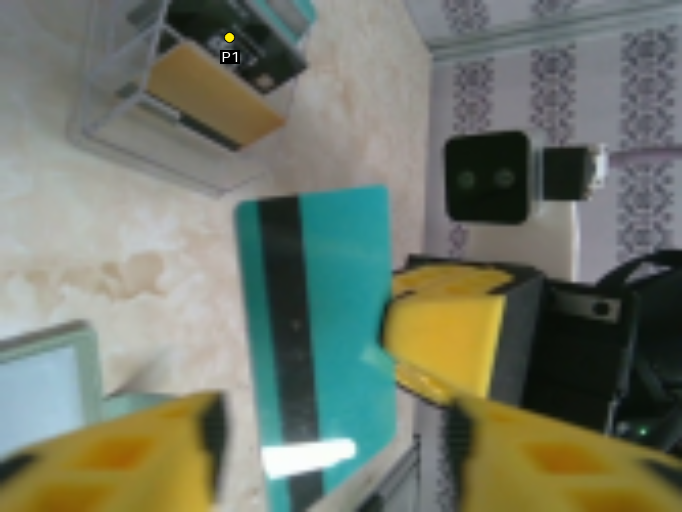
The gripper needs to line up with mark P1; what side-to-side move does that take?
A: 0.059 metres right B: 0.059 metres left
B
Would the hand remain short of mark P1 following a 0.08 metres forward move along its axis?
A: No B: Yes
B
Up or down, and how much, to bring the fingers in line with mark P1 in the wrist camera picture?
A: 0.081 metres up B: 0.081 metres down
A
